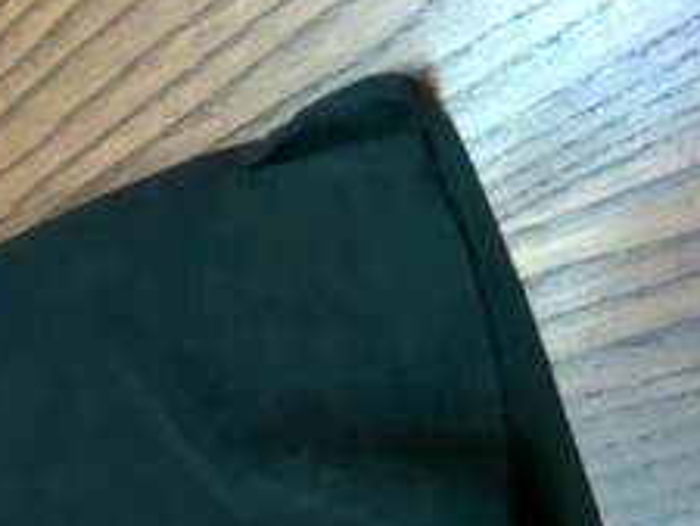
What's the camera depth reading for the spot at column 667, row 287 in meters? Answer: About 0.219 m.
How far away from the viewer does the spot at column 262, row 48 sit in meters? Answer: About 0.235 m.
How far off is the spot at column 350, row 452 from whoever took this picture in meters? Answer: About 0.248 m.
